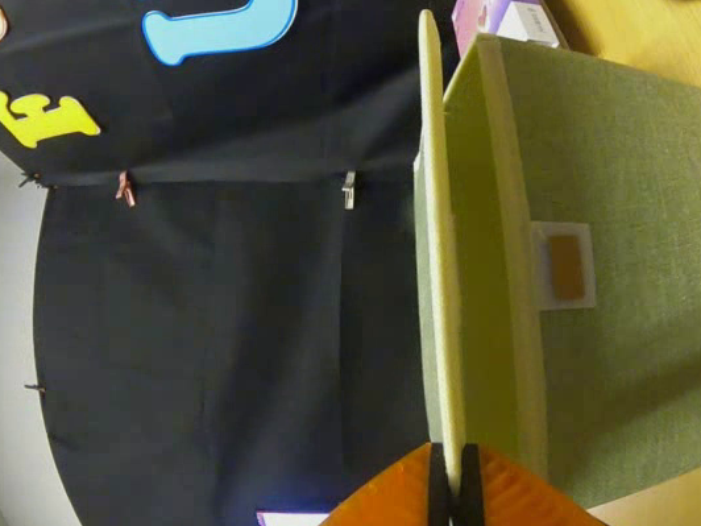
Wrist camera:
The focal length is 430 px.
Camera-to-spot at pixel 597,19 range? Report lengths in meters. It's roughly 0.317 m from the lens.
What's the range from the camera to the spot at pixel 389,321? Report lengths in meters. The depth is 1.120 m.
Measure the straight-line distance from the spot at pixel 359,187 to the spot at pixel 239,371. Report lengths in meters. Straight line: 0.667 m.
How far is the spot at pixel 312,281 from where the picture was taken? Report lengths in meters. Maybe 1.162 m.
